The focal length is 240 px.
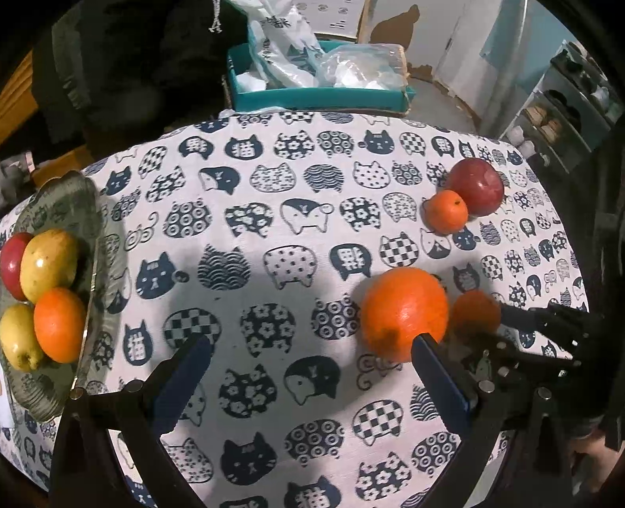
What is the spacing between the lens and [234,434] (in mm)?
114

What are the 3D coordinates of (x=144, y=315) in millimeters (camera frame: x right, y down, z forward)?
(-120, 43, 140)

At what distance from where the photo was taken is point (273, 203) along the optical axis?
20.6 centimetres

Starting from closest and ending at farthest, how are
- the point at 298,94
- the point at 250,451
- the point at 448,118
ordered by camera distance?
the point at 250,451
the point at 298,94
the point at 448,118

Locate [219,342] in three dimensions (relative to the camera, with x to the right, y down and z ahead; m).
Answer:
(-0.061, 0.057, 0.142)

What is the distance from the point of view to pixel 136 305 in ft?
0.47

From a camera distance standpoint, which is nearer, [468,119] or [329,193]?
[329,193]

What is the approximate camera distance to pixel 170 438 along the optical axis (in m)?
0.10

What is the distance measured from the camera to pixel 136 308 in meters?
0.14

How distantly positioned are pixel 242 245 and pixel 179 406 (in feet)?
0.43

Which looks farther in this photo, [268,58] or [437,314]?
[268,58]

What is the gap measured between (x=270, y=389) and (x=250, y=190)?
0.537ft

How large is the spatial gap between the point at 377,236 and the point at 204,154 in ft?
0.61

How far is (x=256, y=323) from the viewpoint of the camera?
16.2 centimetres

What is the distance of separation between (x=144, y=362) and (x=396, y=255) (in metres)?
0.23

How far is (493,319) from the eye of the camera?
0.15 meters

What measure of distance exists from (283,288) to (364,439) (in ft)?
0.43

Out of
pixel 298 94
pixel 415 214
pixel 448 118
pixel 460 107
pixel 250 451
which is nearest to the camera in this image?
pixel 250 451

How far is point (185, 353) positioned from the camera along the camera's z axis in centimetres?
8.1

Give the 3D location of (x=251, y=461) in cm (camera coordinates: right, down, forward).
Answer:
(-3.8, 13.1, 10.8)

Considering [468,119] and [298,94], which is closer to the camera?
[298,94]

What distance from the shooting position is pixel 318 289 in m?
0.18

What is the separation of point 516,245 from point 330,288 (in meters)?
0.28
